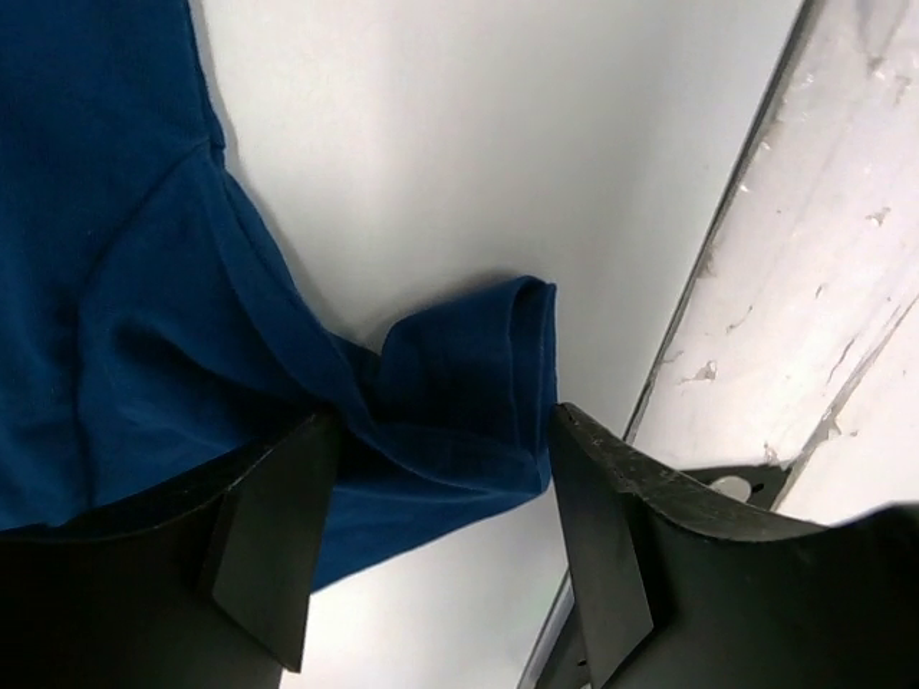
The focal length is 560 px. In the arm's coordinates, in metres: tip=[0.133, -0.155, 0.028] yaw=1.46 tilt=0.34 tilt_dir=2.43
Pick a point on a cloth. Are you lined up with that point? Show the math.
Cloth: pixel (164, 345)
Going straight down, the gripper lands at: (438, 400)
Gap right in the image ≈ -0.066 m
Gap up in the image ≈ 0.023 m
Image right, in the arm's axes = (cos(yaw), sin(yaw)) = (cos(1.46), sin(1.46)) = (0.111, 0.994)
Image up, in the arm's axes = (-sin(yaw), cos(yaw)) = (-0.994, 0.111)
Move = gap right * image right + gap up * image up = -0.066 * (0.111, 0.994) + 0.023 * (-0.994, 0.111) = (-0.030, -0.063) m
Target = tip + move = (0.133, -0.155) + (-0.030, -0.063) = (0.103, -0.218) m
Length of the move = sqrt((-0.030)^2 + (-0.063)^2) = 0.070 m
Lined up (within 0.02 m)? 0.070 >= 0.02, so no
